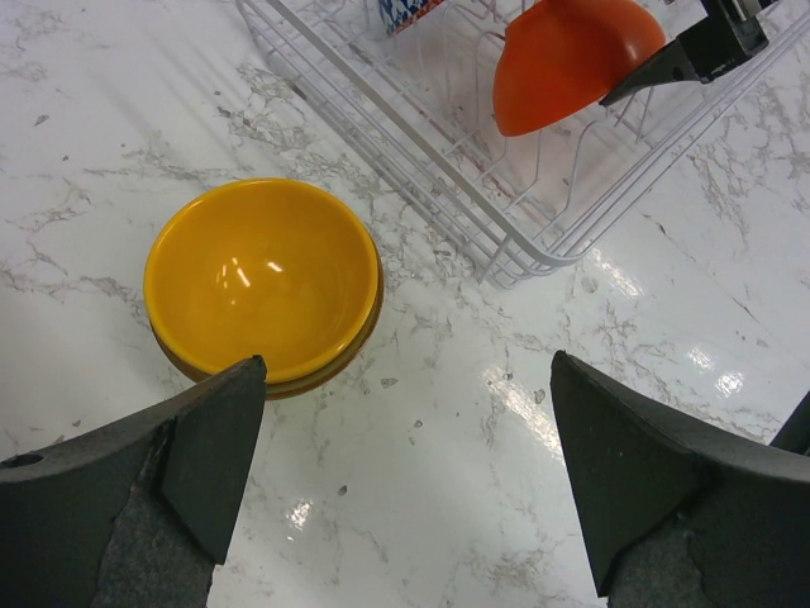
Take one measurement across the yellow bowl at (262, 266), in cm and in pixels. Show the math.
True span ~ 11.1 cm
Edge pixels: (148, 260), (375, 297)
Span in the image = sqrt((375 - 148)**2 + (297 - 260)**2) = 230 px
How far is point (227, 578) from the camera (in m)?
0.290
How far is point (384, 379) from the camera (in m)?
0.332
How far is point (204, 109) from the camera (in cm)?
37.6
